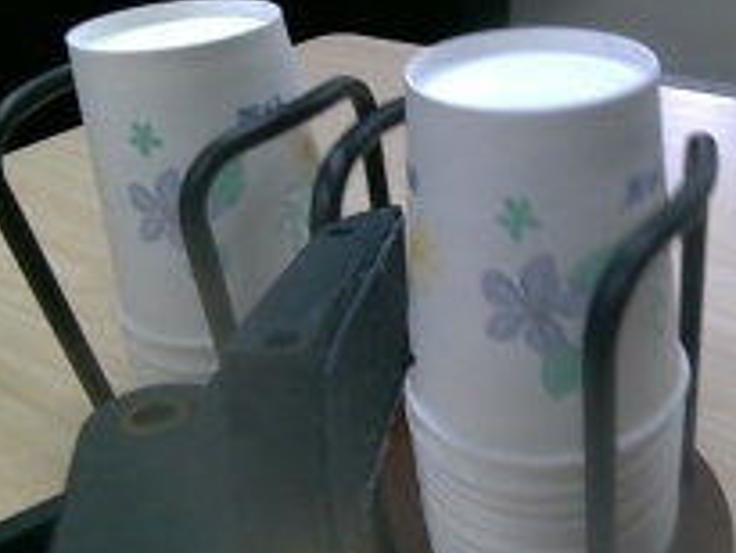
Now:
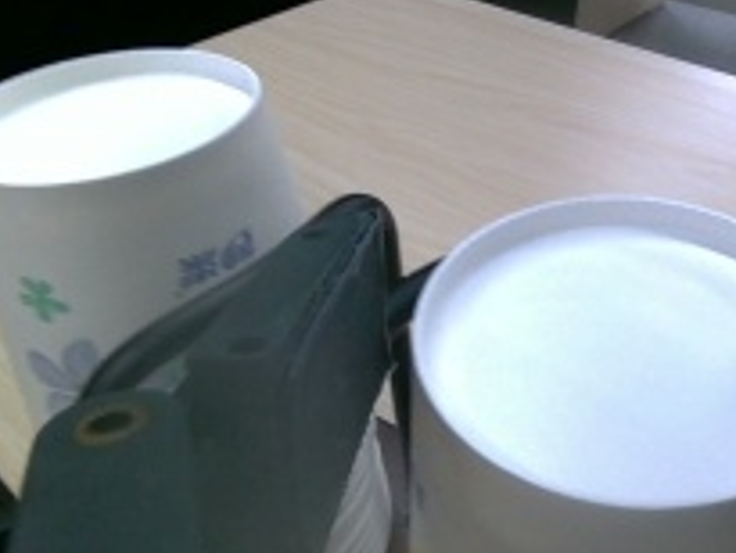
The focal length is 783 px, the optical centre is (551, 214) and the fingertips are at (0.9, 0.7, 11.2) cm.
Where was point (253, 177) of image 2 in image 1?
[278, 63]
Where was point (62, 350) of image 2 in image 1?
[156, 179]
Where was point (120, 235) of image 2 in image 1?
[198, 88]
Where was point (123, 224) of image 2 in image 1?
[201, 80]
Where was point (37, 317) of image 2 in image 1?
[140, 155]
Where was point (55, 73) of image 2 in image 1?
[131, 16]
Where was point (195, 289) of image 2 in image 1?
[247, 126]
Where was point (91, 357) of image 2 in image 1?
[176, 181]
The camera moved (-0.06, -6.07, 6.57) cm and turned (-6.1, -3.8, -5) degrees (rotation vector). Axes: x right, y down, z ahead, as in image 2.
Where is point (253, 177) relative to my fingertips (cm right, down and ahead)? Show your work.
Same point in image 1: (278, 63)
Lens distortion: small
Without the rotation = (278, 63) rotated by (6.1, 3.8, 5) degrees = (346, -43)
Parallax in y = -43 - 177 = -220 px
Pixels from centre = -43 - 214 = -257 px
Depth = (focal length * move down - pixels from centre * move ahead) / parallax = (783 * (-6.07) - (-257) * 6.57) / (-220) = (-4752.81 - (-1688.49)) / (-220) = -3064.32 / (-220) = 13.9 cm
Right of the camera = (x - centre x) * depth / focal length = (253 - 551) * 13.9 / 783 = -5.3 cm
Down from the camera = (y - centre y) * depth / focal length = (177 - 214) * 13.9 / 783 = -0.7 cm
Offset = (right, down, depth) - fingertips = (-5.3, -0.7, 13.9) - (0.9, 0.7, 11.2) = (-6.2, -1.4, 2.7) cm
Between the fingers? no
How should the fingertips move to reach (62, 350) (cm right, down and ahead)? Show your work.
Same point in image 1: (156, 179)
Lens distortion: small
Without the rotation = (156, 179) rotated by (6.1, 3.8, 5) degrees = (223, 66)
Parallax in y = 66 - 350 = -284 px
Pixels from centre = 66 - 214 = -148 px
Depth = (focal length * move down - pixels from centre * move ahead) / parallax = (783 * (-6.07) - (-148) * 6.57) / (-284) = (-4752.81 - (-972.36)) / (-284) = -3780.45 / (-284) = 13.3 cm
Right of the camera = (x - centre x) * depth / focal length = (62 - 551) * 13.3 / 783 = -8.3 cm
Down from the camera = (y - centre y) * depth / focal length = (350 - 214) * 13.3 / 783 = 2.3 cm
Offset = (right, down, depth) - fingertips = (-8.3, 2.3, 13.3) - (0.9, 0.7, 11.2) = (-9.2, 1.6, 2.1) cm
Between the fingers? no
